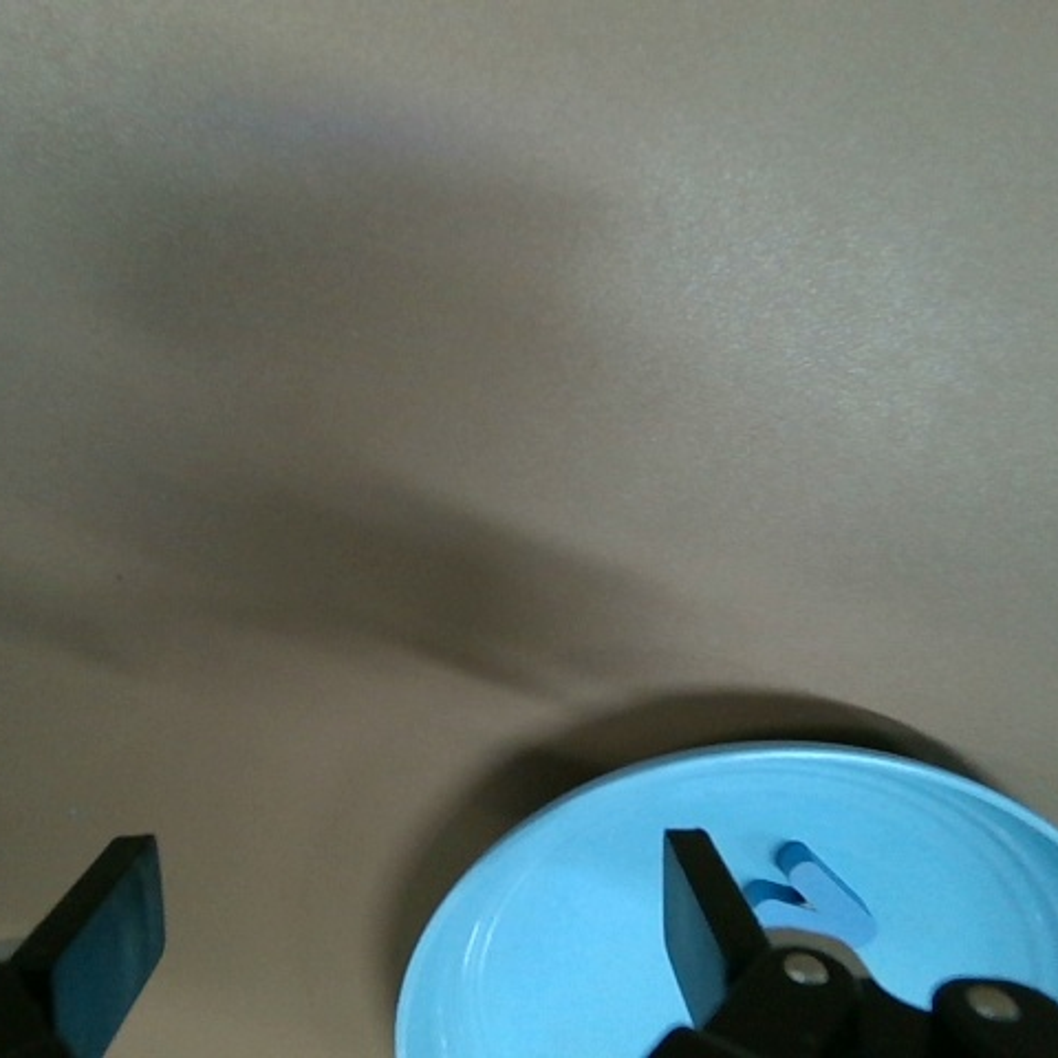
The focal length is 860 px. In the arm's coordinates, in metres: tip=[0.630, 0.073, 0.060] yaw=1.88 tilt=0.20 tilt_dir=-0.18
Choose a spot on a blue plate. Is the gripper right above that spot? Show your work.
Blue plate: at (642, 948)
Where the gripper would land: (448, 692)
Offset right in the image ≈ 0.053 m
Offset up in the image ≈ -0.077 m
Image right, in the arm's axes = (cos(yaw), sin(yaw)) = (cos(1.88), sin(1.88)) = (-0.304, 0.953)
Image up, in the arm's axes = (-sin(yaw), cos(yaw)) = (-0.953, -0.304)
Move = offset right * image right + offset up * image up = 0.053 * (-0.304, 0.953) + (-0.077) * (-0.953, -0.304) = (0.057, 0.074) m
Target = tip + move = (0.630, 0.073) + (0.057, 0.074) = (0.687, 0.147) m
Distance to move = sqrt(0.057^2 + 0.074^2) = 0.093 m
Lined up (within 0.02 m)? 0.093 >= 0.02, so no
